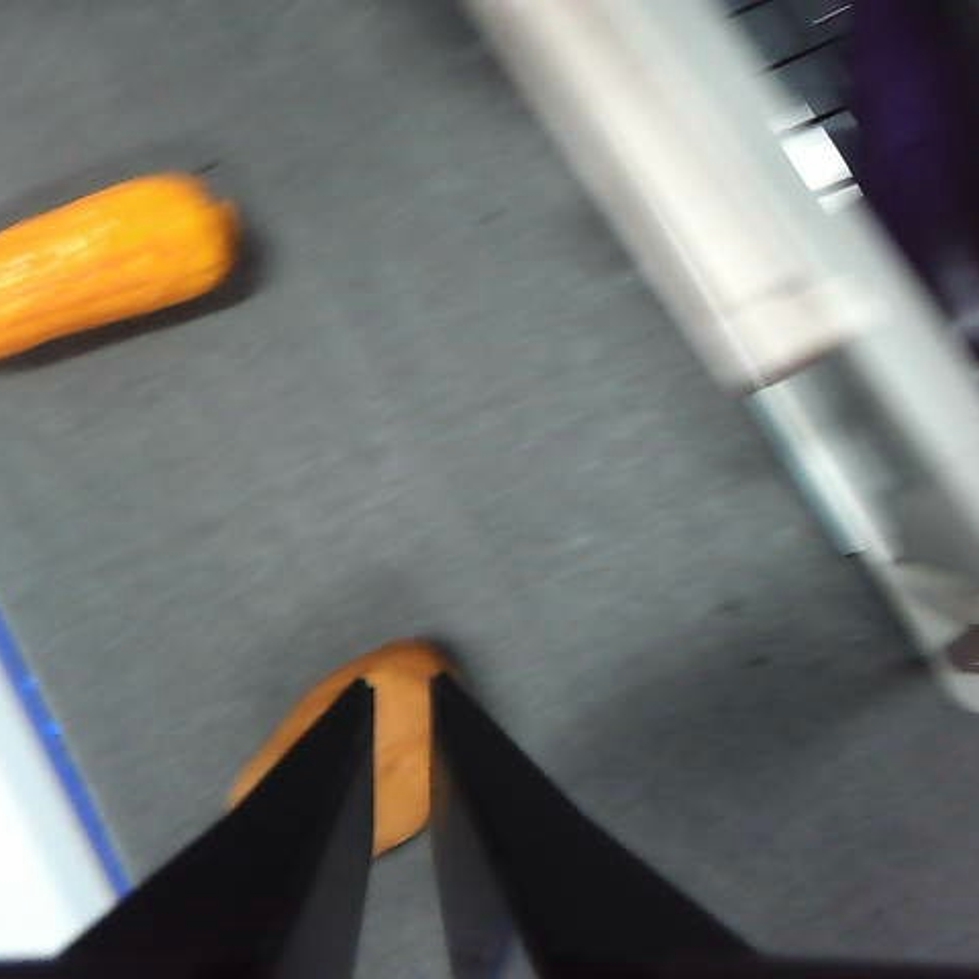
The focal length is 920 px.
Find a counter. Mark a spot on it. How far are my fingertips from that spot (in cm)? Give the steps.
Where the fingertips would meet: at (404, 707), depth ≈ 12.3 cm
Counter: at (402, 451), depth ≈ 37.0 cm
Forward = object depth - fingertip depth = 37.0 - 12.3 = 24.7 cm
Right of the fingertips ≈ 0.1 cm
Down from the fingertips ≈ -4.4 cm
Straight-line distance = sqrt(forward^2 + right^2 + down^2) = sqrt(24.7^2 + 0.1^2 + (-4.4)^2) = 25.1 cm
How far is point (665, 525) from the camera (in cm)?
37.9
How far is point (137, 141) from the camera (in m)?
0.379
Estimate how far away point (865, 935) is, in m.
0.359
